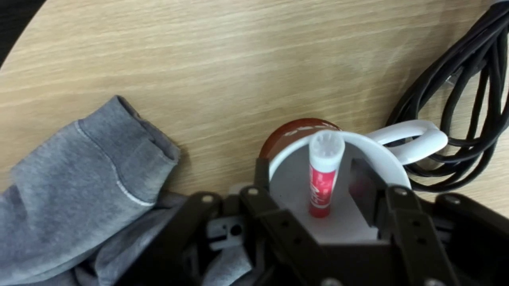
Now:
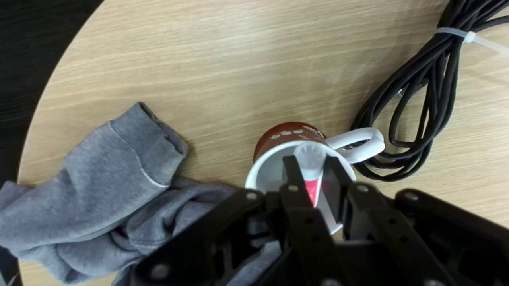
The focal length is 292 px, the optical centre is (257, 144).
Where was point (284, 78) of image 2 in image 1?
[302, 65]
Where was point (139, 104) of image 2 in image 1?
[117, 98]
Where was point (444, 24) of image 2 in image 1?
out of view
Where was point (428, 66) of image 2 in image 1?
[488, 44]
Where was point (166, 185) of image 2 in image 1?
[150, 202]
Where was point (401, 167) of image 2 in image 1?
[451, 175]
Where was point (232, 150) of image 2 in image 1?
[236, 158]
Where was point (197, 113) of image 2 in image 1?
[192, 111]
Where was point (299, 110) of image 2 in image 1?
[320, 105]
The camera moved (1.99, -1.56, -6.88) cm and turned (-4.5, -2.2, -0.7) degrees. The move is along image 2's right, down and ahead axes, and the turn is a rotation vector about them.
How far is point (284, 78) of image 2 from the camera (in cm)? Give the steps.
Match in image 1: (302, 65)
Lens distortion: small
Without the rotation = (302, 65) rotated by (4.5, 2.2, 0.7) degrees = (316, 40)
Disparity in y = 40 - 78 = -38 px
Pixels from centre = 40 - 144 = -104 px
Depth = (focal length * move down - pixels from centre * move ahead) / disparity = (292 * (-1.56) - (-104) * (-6.88)) / (-38) = (-455.52 - 715.52) / (-38) = -1171.04 / (-38) = 30.8 cm
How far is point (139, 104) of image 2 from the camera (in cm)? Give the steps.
Match in image 1: (117, 98)
Lens distortion: small
Without the rotation = (117, 98) rotated by (4.5, 2.2, 0.7) degrees = (129, 74)
Disparity in y = 74 - 104 = -30 px
Pixels from centre = 74 - 144 = -70 px
Depth = (focal length * move down - pixels from centre * move ahead) / disparity = (292 * (-1.56) - (-70) * (-6.88)) / (-30) = (-455.52 - 481.6) / (-30) = -937.12 / (-30) = 31.2 cm
